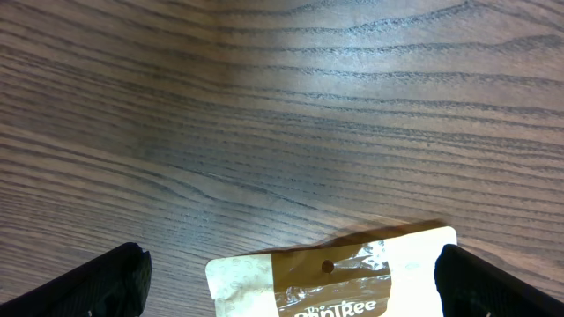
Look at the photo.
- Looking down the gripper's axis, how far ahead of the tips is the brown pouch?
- 5.1 cm
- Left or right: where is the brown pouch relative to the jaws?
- right
